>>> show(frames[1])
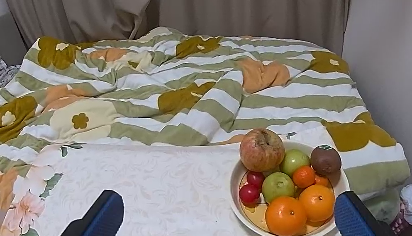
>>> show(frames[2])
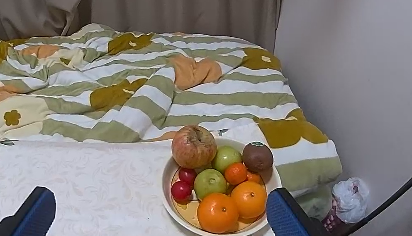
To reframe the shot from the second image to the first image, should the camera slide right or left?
left
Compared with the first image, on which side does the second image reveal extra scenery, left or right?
right
